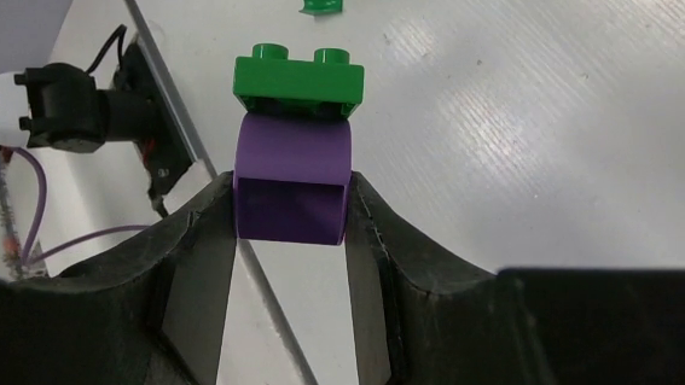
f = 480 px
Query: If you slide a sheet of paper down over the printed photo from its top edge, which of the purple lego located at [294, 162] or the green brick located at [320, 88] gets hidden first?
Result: The green brick.
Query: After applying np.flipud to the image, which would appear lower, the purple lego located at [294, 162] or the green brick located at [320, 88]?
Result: The green brick.
